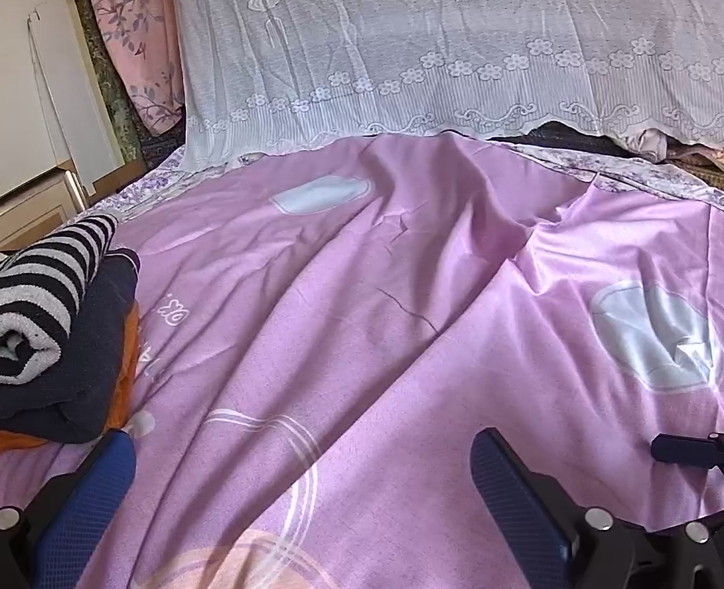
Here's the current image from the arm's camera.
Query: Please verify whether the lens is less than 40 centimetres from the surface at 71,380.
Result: Yes
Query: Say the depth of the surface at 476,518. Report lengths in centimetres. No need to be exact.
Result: ~20 centimetres
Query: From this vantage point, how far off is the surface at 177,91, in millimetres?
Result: ~1209 millimetres
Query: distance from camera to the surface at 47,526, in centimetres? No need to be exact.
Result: ~5 centimetres
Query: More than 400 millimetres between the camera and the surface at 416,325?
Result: No
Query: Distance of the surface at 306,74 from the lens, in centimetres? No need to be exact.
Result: ~85 centimetres
